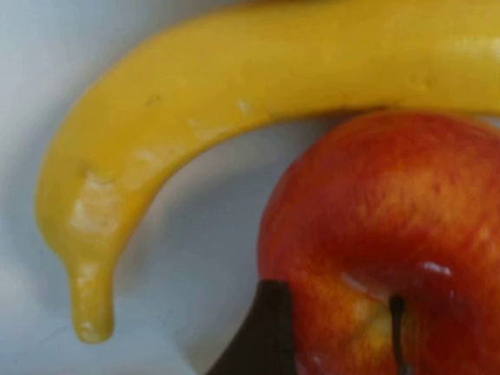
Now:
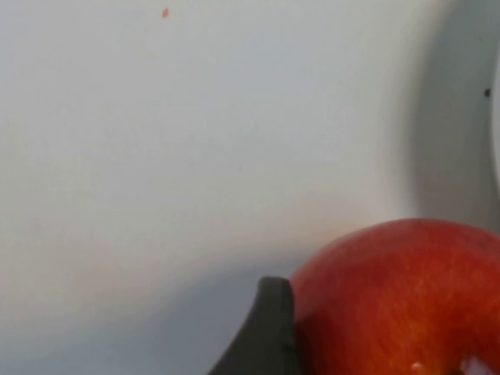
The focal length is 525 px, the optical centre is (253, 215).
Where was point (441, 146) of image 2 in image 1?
out of view
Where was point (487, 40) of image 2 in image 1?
out of view
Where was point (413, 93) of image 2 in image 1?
out of view
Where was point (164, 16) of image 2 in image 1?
out of view
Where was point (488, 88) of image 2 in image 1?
out of view
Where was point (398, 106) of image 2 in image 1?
out of view
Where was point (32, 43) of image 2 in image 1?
out of view
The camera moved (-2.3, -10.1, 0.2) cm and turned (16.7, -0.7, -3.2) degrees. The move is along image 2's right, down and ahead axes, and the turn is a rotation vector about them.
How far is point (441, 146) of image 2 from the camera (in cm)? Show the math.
Same point in image 1: out of view, so can't triangulate
Estimated depth ~ 17.5 cm
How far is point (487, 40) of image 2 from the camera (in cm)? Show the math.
Same point in image 1: out of view, so can't triangulate
Estimated depth ~ 17.4 cm
